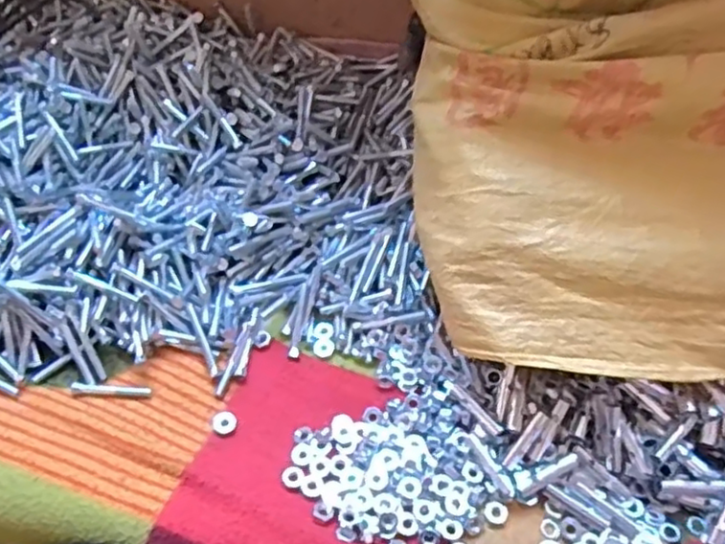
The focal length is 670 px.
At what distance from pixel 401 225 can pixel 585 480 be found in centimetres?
22.8

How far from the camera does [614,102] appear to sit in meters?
0.413

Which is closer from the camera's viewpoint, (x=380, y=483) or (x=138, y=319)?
(x=380, y=483)

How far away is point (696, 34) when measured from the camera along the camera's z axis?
40.4 centimetres

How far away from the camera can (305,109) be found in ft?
1.884

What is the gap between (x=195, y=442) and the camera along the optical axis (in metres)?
0.464

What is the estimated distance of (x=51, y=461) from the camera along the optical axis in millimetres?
445

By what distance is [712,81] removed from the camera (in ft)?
1.295

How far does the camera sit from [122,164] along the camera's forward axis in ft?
1.873

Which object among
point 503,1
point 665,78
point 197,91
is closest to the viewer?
point 665,78

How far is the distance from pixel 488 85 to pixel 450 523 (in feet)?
0.923

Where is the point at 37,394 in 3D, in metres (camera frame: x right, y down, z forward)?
(-0.234, 0.088, 0.480)

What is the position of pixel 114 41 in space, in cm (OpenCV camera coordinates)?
(-22.0, -20.4, 59.1)

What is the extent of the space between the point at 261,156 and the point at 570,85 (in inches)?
9.86

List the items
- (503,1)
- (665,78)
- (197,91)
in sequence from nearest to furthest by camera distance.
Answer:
1. (665,78)
2. (503,1)
3. (197,91)

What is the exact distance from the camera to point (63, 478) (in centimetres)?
43.8

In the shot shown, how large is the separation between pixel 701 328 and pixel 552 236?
0.108 metres

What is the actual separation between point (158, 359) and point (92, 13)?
0.352 meters

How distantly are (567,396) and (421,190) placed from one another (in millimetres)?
176

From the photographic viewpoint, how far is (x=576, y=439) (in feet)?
1.485

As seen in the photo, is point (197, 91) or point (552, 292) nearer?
point (552, 292)

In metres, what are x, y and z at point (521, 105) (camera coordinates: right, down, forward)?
(0.101, -0.105, 0.428)

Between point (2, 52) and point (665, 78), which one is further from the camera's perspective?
point (2, 52)
